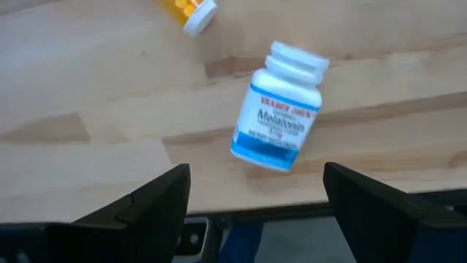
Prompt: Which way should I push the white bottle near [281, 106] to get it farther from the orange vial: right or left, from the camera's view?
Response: right

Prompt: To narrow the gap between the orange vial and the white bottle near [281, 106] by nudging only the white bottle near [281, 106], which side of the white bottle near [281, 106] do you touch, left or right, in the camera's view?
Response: right

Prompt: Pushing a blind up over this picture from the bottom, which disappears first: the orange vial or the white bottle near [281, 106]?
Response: the white bottle

